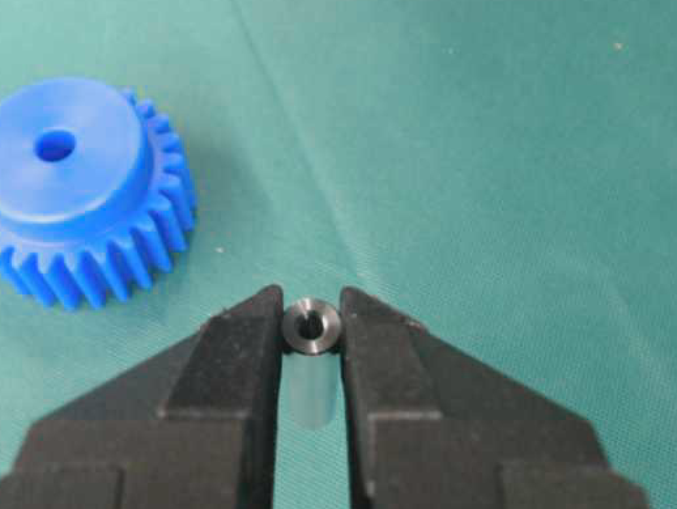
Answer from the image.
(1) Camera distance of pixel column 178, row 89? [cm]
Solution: Roughly 35.1 centimeters from the viewpoint.
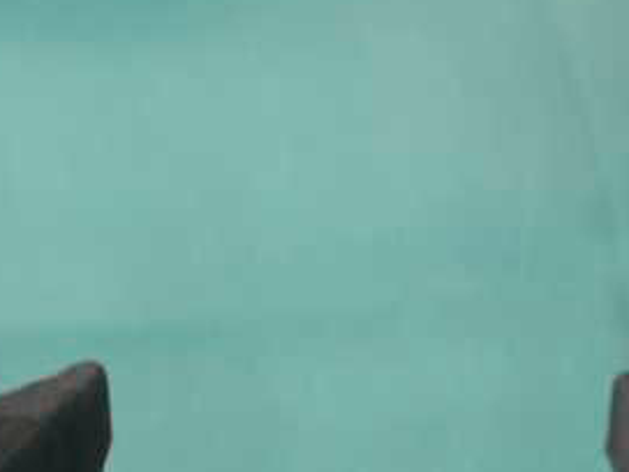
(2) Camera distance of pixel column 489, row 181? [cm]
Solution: Roughly 45.1 centimeters from the viewpoint.
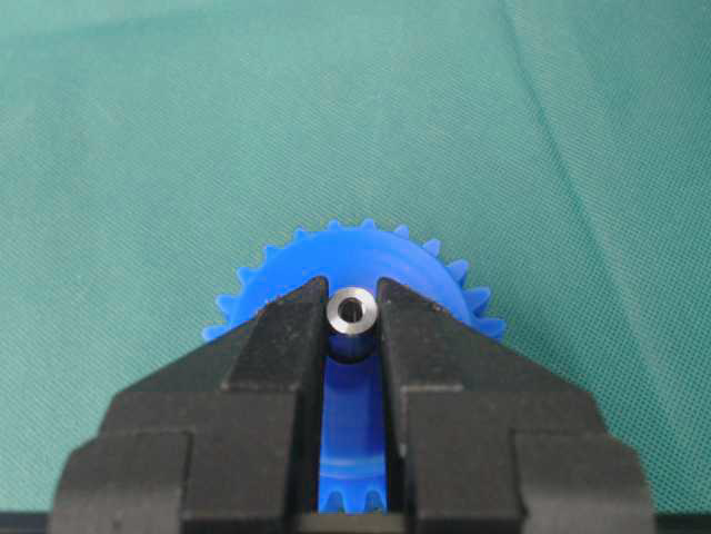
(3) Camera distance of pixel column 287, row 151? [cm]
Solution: Roughly 25.0 centimeters from the viewpoint.
